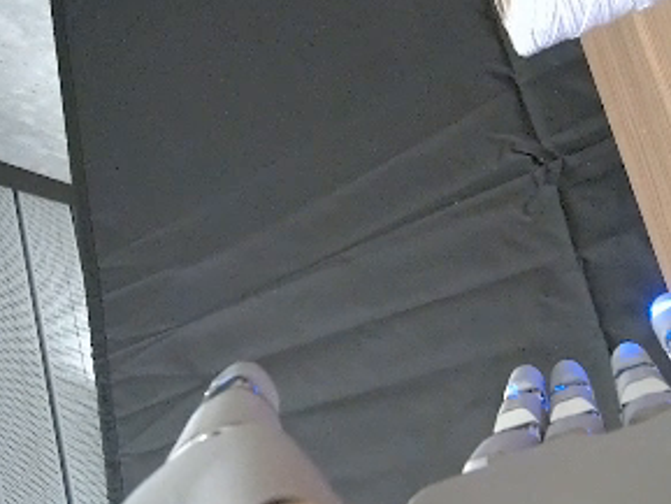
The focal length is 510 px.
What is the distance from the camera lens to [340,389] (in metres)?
0.714

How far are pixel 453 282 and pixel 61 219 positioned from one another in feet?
5.425

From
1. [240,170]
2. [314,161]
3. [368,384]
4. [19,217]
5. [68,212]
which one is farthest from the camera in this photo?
[68,212]

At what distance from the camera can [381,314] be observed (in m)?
0.700

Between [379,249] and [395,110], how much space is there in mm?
180

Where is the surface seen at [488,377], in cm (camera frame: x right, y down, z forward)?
(19.4, 14.5, 61.2)

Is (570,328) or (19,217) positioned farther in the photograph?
(19,217)

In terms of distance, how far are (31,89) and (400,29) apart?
1.205 m

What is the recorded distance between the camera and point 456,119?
0.681m

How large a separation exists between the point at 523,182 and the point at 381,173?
0.657ft

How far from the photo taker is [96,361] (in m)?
0.930

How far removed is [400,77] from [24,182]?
154.8cm

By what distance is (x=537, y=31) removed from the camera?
21.0cm

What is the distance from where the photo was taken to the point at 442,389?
0.643 meters

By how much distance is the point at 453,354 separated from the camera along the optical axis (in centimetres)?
64.1

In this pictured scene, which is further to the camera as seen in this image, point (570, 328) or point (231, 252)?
point (231, 252)

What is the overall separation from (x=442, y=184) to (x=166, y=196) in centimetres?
48.1

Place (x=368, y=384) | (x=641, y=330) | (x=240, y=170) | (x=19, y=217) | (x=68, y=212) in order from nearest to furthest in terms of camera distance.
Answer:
(x=641, y=330)
(x=368, y=384)
(x=240, y=170)
(x=19, y=217)
(x=68, y=212)

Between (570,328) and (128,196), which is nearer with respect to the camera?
(570,328)

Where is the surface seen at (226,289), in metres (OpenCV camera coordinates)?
(-0.159, 0.056, 0.832)

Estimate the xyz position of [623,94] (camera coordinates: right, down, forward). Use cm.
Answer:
(25.1, -12.7, 42.3)

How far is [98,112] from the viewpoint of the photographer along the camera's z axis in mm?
1047

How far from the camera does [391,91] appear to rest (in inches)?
29.16
